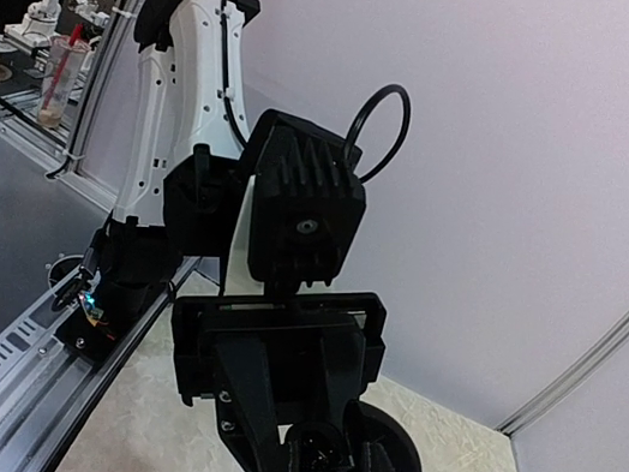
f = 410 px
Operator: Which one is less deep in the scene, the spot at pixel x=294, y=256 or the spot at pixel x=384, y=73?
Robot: the spot at pixel x=294, y=256
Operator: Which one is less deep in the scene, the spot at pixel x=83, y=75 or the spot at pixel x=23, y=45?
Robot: the spot at pixel x=83, y=75
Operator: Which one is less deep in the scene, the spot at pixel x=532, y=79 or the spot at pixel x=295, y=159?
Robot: the spot at pixel x=295, y=159
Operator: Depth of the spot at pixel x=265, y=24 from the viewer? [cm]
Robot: ~52.6cm
